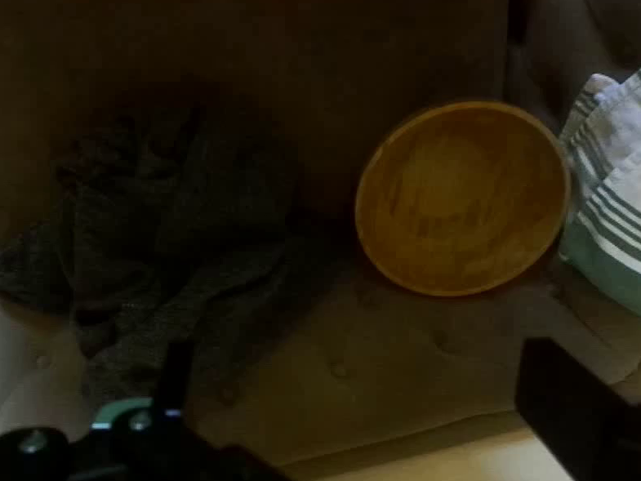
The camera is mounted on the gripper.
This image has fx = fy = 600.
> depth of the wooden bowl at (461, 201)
Approximately 85.4 centimetres
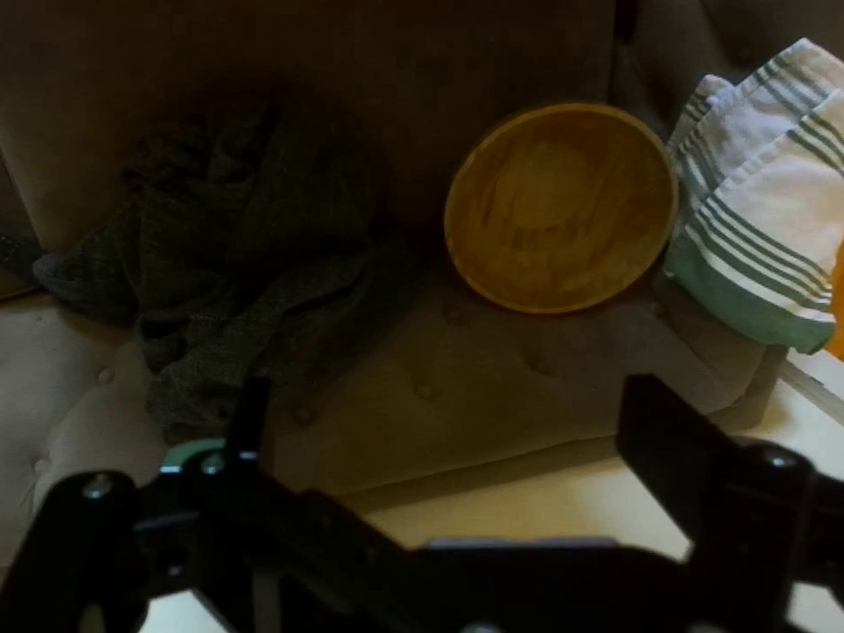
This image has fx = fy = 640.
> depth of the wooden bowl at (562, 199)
Approximately 84.1 centimetres
